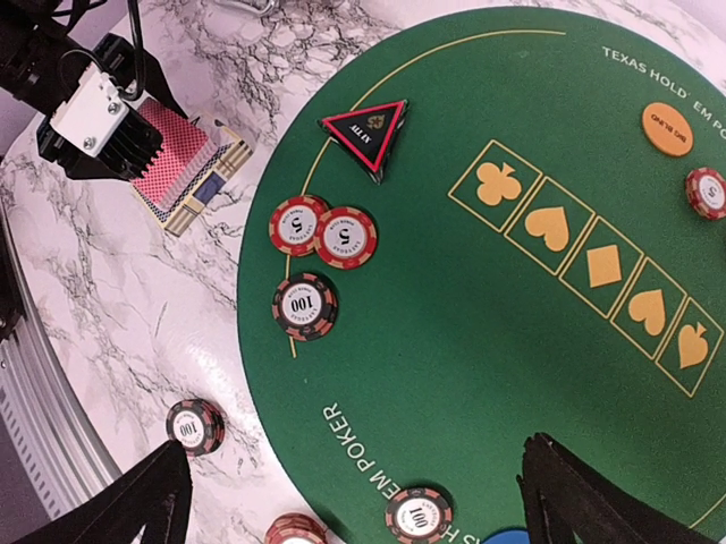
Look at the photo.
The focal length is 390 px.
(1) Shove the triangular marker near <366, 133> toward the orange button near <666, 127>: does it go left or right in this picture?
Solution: right
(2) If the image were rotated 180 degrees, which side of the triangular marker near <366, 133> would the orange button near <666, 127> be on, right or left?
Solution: left
